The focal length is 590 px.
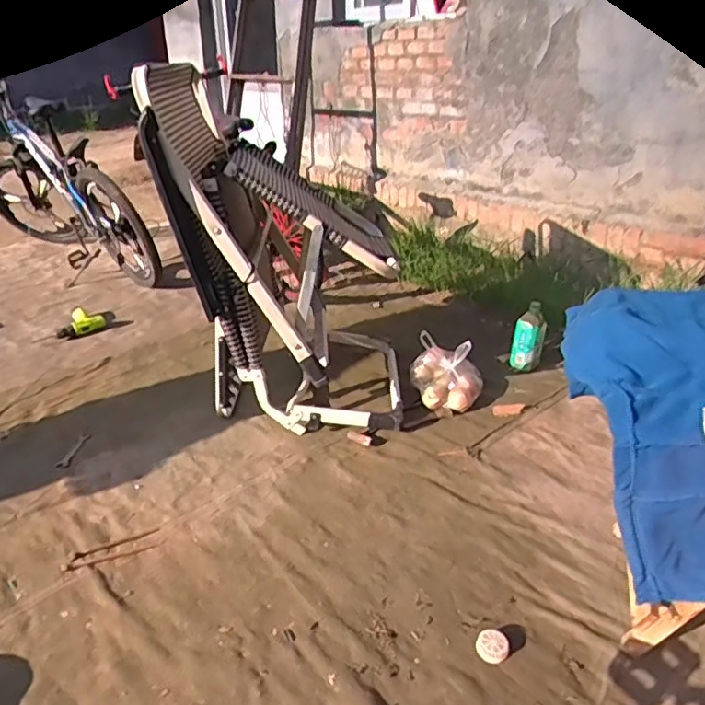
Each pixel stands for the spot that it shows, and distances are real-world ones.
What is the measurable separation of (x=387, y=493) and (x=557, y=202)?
156.5cm

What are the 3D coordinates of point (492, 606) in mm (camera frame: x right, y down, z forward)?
(253, 456, 1069)

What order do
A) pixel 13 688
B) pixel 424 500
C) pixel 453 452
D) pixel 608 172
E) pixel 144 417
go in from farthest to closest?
pixel 608 172 → pixel 144 417 → pixel 453 452 → pixel 424 500 → pixel 13 688

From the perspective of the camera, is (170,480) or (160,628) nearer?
(160,628)

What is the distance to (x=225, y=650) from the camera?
98.2cm

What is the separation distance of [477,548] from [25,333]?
1719 millimetres

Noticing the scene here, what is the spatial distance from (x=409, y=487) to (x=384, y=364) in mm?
580

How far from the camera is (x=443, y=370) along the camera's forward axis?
1684mm

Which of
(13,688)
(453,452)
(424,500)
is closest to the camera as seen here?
(13,688)

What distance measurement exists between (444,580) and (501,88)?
2004 millimetres

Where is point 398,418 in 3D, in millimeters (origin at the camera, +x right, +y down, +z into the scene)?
(119, 169, 1522)

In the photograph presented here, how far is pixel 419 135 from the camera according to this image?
276.4cm

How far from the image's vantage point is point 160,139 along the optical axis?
1.17m

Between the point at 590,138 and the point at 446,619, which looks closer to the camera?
the point at 446,619

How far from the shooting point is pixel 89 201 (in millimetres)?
2403

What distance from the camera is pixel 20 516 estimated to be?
127.7cm

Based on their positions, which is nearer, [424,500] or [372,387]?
[424,500]

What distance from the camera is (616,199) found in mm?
2116

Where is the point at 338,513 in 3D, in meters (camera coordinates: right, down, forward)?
(-0.031, 0.352, 1.302)

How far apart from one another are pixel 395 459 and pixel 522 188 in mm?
1523

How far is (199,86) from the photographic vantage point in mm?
1572

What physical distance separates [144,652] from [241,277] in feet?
2.45

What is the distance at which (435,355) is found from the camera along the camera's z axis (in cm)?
170.6
